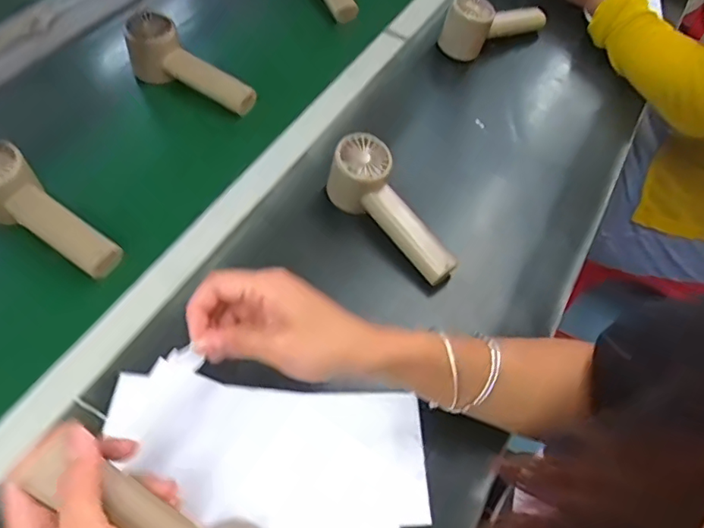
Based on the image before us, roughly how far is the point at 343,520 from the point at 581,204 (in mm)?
611

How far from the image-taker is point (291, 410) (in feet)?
1.40

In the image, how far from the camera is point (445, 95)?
778mm

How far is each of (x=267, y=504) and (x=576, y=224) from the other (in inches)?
25.80

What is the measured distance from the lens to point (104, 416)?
0.42 m

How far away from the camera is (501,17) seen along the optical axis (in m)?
0.70

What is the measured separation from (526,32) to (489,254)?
40.0cm

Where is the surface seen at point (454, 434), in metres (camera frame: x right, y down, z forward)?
(0.082, 0.136, 0.428)

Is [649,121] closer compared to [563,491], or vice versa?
[563,491]

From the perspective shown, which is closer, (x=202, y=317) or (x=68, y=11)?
(x=202, y=317)

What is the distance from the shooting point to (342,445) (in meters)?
0.42

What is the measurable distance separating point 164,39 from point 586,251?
692mm

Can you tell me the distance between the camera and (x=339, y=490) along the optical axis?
0.41 meters

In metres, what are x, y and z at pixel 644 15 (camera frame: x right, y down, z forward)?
(0.371, -0.315, 0.672)

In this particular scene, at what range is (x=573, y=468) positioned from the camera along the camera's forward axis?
0.887 feet

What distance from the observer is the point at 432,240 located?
498 mm

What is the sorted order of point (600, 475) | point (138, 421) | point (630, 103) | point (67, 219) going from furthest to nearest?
point (630, 103), point (67, 219), point (138, 421), point (600, 475)

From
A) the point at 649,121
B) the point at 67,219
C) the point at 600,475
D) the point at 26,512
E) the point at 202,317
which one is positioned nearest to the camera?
the point at 600,475

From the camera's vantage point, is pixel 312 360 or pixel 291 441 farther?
pixel 291 441

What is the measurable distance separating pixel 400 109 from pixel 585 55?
0.890 feet

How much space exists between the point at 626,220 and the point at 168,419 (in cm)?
69.9

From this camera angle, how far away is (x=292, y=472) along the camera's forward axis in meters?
0.41

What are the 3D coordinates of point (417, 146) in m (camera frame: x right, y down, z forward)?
(0.110, -0.197, 0.898)
